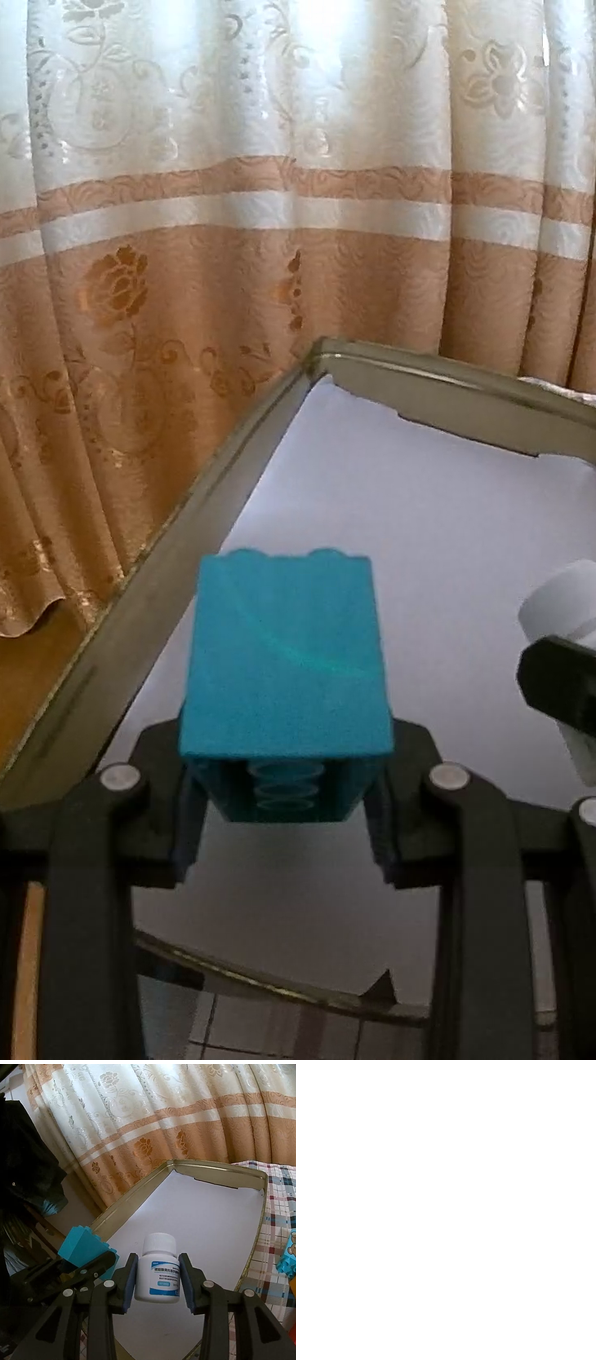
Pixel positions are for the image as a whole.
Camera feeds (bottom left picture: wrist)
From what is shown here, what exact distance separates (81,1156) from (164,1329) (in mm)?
913

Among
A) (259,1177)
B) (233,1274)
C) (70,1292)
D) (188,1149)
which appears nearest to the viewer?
(70,1292)

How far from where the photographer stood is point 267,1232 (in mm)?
134

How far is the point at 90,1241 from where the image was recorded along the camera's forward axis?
0.133 m

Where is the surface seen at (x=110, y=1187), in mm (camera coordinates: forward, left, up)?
(853, 235, 154)

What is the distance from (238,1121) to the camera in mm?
249

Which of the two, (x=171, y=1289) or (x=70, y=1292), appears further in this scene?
(x=171, y=1289)

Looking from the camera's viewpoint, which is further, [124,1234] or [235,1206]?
[124,1234]

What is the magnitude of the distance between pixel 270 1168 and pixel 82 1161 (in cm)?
91.9

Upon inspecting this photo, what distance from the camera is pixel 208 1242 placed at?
15.7 centimetres

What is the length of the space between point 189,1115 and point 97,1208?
1.018 m

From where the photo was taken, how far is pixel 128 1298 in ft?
0.250

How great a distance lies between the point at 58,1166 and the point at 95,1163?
22.5 centimetres

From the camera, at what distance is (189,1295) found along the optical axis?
7.2 cm

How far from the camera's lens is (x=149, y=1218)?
22.8 centimetres

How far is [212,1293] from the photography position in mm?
63

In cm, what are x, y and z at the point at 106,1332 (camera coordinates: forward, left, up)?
(4.2, 2.0, -5.2)

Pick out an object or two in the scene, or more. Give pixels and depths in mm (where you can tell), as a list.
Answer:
- checked cloth (292, 1205)
- light-blue bear brick (295, 1253)
- tray (212, 1170): 226 mm
- white pill bottle (158, 1273): 91 mm
